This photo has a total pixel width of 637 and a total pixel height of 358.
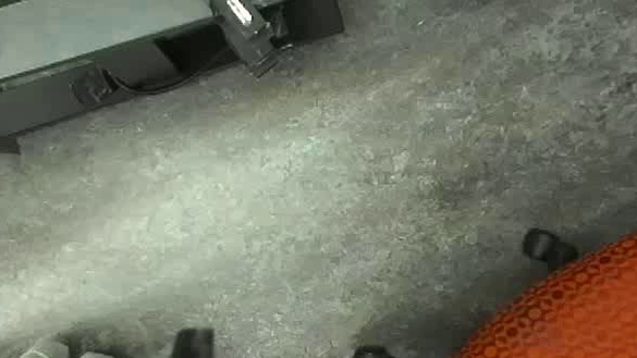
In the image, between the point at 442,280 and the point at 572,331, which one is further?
the point at 442,280

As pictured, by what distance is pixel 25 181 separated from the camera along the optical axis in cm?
145.1

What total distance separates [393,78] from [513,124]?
0.235 metres

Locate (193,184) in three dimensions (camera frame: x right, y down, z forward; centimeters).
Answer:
(-23.2, 1.1, 146.6)

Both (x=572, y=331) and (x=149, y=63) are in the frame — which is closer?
(x=572, y=331)

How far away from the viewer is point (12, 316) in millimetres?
1436

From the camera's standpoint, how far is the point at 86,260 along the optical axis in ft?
4.752

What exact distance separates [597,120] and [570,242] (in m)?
0.228

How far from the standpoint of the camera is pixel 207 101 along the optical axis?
1.475 m

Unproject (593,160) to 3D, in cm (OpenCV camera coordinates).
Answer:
(50.3, -3.1, 150.7)

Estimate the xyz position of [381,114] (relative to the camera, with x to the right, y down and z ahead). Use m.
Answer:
(0.114, -0.116, 1.491)

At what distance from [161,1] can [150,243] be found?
3.078 ft

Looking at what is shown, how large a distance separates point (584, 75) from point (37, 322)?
110.3 centimetres

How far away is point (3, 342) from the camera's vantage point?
4.700 feet

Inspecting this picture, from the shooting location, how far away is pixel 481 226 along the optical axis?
1.490 metres

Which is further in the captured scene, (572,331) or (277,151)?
(277,151)

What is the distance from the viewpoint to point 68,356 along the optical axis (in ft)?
4.654

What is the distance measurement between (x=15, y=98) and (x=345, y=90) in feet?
1.947

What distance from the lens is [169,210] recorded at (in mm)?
1461

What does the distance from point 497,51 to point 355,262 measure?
1.520 feet

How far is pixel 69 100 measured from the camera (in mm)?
1421
